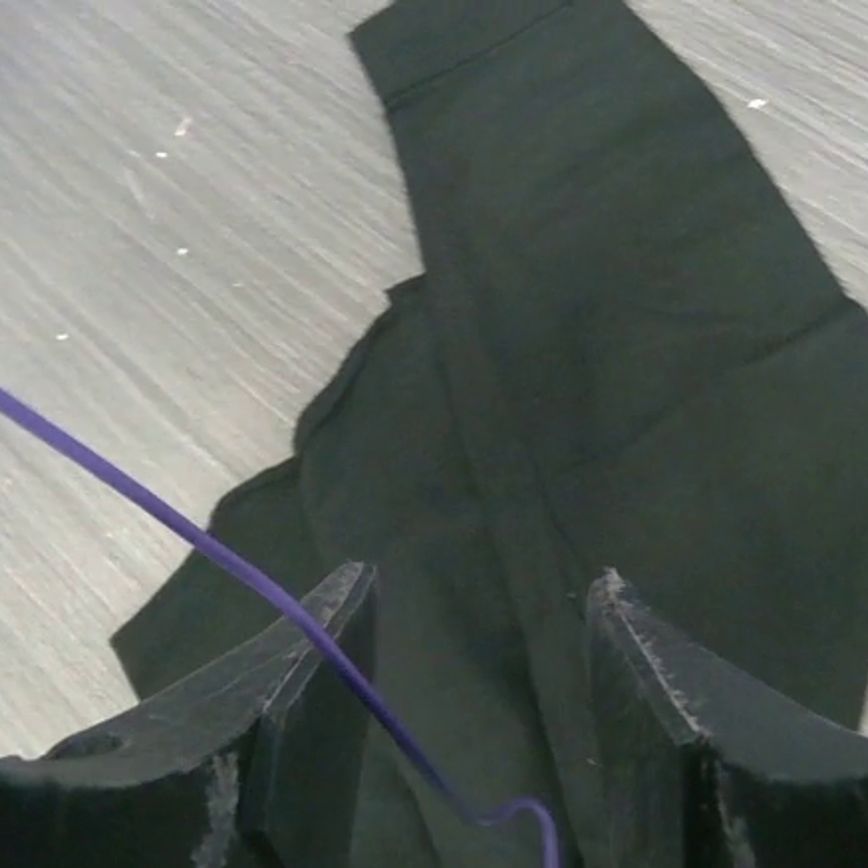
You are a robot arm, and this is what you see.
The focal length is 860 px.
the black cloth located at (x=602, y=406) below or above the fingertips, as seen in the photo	Above
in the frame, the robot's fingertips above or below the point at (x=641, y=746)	Above
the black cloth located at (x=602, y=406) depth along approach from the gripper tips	6 inches
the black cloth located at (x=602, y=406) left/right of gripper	Right
